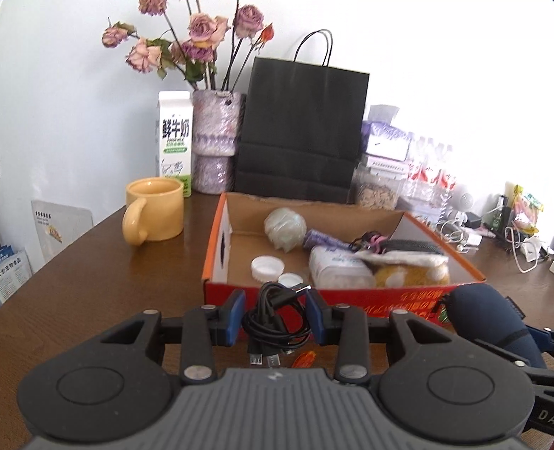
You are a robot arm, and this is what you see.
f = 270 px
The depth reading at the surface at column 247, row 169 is 57.4 cm.
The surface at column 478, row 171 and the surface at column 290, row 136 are 58.8 cm apart.
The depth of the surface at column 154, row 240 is 37.5 cm.
